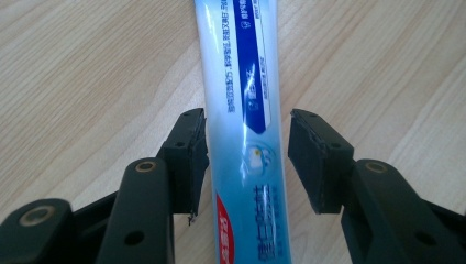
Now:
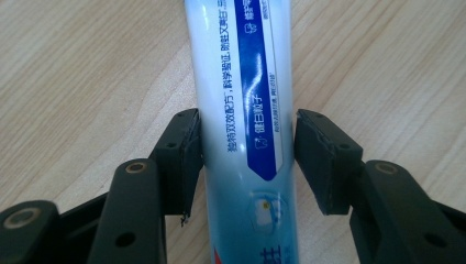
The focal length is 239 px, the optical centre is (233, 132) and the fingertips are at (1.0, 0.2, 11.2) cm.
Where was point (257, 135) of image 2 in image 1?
[250, 100]
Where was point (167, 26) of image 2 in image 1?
[181, 28]
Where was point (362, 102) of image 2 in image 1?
[337, 88]
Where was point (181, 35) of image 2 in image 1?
[192, 34]
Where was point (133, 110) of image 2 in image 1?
[149, 93]
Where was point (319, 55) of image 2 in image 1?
[301, 50]
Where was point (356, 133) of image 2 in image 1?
[332, 114]
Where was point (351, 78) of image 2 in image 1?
[327, 69]
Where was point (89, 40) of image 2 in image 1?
[118, 37]
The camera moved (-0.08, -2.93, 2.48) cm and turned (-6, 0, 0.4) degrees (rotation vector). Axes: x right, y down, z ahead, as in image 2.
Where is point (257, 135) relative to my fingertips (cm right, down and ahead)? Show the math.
In image 1: (250, 100)
Lens distortion: small
Corrected for the turn = (250, 100) rotated by (6, 0, -0.4) degrees = (250, 74)
Shift in y = 74 - 135 = -61 px
Pixels from centre = 74 - 132 = -58 px
Depth = (focal length * move down - pixels from centre * move ahead) / shift = (239 * (-2.93) - (-58) * 2.48) / (-61) = (-700.27 - (-143.84)) / (-61) = -556.43 / (-61) = 9.1 cm
Right of the camera = (x - centre x) * depth / focal length = (257 - 233) * 9.1 / 239 = 0.9 cm
Down from the camera = (y - centre y) * depth / focal length = (135 - 132) * 9.1 / 239 = 0.1 cm
From the fingertips = (right, down, depth) - fingertips = (0.9, 0.1, 9.1) - (1.0, 0.2, 11.2) = (-0.1, -0.1, -2.1) cm
Between the fingers? yes
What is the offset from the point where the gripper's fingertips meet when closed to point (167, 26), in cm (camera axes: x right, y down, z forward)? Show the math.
In image 1: (181, 28)
Lens distortion: small
Corrected for the turn = (181, 28) rotated by (6, 0, -0.4) degrees = (177, -3)
Shift in y = -3 - 26 = -29 px
Pixels from centre = -3 - 132 = -135 px
Depth = (focal length * move down - pixels from centre * move ahead) / shift = (239 * (-2.93) - (-135) * 2.48) / (-29) = (-700.27 - (-334.8)) / (-29) = -365.47 / (-29) = 12.6 cm
Right of the camera = (x - centre x) * depth / focal length = (167 - 233) * 12.6 / 239 = -3.5 cm
Down from the camera = (y - centre y) * depth / focal length = (26 - 132) * 12.6 / 239 = -5.6 cm
From the fingertips = (right, down, depth) - fingertips = (-3.5, -5.6, 12.6) - (1.0, 0.2, 11.2) = (-4.5, -5.8, 1.4) cm
Between the fingers? no
